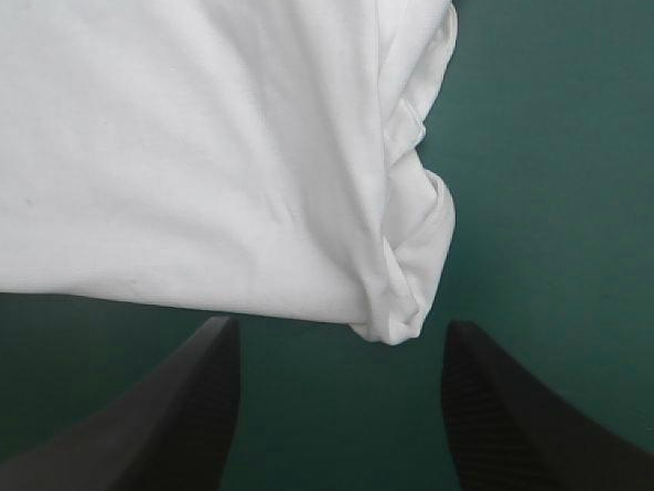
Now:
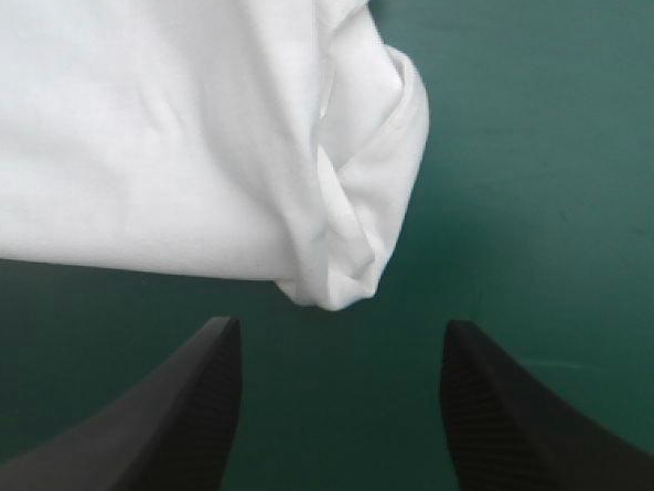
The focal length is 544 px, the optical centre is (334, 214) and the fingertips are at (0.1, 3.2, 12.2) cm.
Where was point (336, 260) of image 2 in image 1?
[393, 311]
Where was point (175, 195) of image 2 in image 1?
[288, 265]
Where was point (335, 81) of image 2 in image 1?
[393, 193]
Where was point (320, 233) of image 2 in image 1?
[384, 291]
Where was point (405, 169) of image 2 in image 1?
[439, 251]
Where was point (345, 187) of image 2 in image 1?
[399, 261]
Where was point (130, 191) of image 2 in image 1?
[259, 262]
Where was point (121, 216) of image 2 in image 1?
[252, 279]
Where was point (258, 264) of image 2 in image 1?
[342, 311]
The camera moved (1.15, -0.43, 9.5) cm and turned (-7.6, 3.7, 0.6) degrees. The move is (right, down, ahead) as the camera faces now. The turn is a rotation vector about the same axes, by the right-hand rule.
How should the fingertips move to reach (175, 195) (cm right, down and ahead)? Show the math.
Same point in image 1: (288, 265)
Lens distortion: small
Without the rotation = (288, 265) rotated by (7.6, -3.7, -0.6) degrees = (253, 193)
Disparity in x = 253 - 175 = 78 px
Pixels from centre = 253 - 334 = -81 px
Depth = (focal length × move right - pixels from centre × move ahead) / disparity = (544 × 1.15 - (-81) × 9.5) / 78 = (625.6 - (-769.5)) / 78 = 1395.1 / 78 = 17.9 cm
Right of the camera = (x - centre x) × depth / focal length = (175 - 334) × 17.9 / 544 = -5.2 cm
Down from the camera = (y - centre y) × depth / focal length = (195 - 214) × 17.9 / 544 = -0.6 cm
Offset = (right, down, depth) - fingertips = (-5.2, -0.6, 17.9) - (0.1, 3.2, 12.2) = (-5.3, -3.8, 5.7) cm
If I closed now, would that point be between the fingertips? no
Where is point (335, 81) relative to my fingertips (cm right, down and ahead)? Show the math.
Same point in image 1: (393, 193)
Lens distortion: small
Without the rotation = (393, 193) rotated by (7.6, -3.7, -0.6) degrees = (358, 120)
Disparity in y = 120 - 81 = 39 px
Pixels from centre = 120 - 214 = -94 px
Depth = (focal length × move down - pixels from centre × move ahead) / disparity = (544 × (-0.43) - (-94) × 9.5) / 39 = (-233.92 - (-893)) / 39 = 659.08 / 39 = 16.9 cm
Right of the camera = (x - centre x) × depth / focal length = (335 - 334) × 16.9 / 544 = 0.0 cm
Down from the camera = (y - centre y) × depth / focal length = (81 - 214) × 16.9 / 544 = -4.1 cm
Offset = (right, down, depth) - fingertips = (0.0, -4.1, 16.9) - (0.1, 3.2, 12.2) = (-0.1, -7.3, 4.7) cm
If I closed now, would that point be between the fingertips? no
